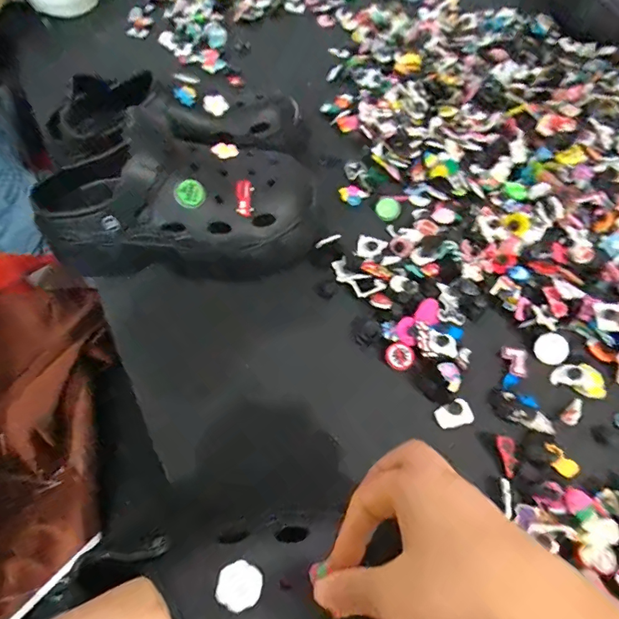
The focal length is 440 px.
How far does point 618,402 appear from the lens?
0.380 meters

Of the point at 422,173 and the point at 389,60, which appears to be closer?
the point at 422,173

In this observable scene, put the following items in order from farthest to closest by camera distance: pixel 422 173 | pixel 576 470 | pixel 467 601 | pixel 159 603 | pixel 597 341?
pixel 422 173
pixel 597 341
pixel 576 470
pixel 159 603
pixel 467 601

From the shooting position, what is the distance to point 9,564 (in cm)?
61.1

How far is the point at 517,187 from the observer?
49.8 centimetres

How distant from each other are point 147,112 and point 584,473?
481 millimetres

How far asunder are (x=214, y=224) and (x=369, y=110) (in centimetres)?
27.8

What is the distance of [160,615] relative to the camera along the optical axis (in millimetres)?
229

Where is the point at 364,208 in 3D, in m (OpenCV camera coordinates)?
(0.063, -0.114, 0.501)

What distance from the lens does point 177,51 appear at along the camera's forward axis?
65.4 centimetres

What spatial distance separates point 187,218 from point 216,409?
17.7 cm

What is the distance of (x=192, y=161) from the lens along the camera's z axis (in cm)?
40.9

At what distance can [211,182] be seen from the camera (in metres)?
0.411

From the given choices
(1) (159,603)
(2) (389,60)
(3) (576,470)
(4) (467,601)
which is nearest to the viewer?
(4) (467,601)

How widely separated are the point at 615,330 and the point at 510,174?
21.1cm

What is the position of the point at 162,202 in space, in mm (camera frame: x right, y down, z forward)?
(-131, -96, 392)

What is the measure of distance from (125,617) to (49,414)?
1.791 feet

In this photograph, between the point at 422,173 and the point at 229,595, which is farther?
the point at 422,173

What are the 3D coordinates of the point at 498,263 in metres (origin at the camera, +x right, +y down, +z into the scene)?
(0.192, -0.046, 0.448)

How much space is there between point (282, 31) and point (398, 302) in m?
0.550

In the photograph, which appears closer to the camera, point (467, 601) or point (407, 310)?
point (467, 601)

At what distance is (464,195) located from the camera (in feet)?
1.628

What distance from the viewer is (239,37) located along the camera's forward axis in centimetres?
65.9
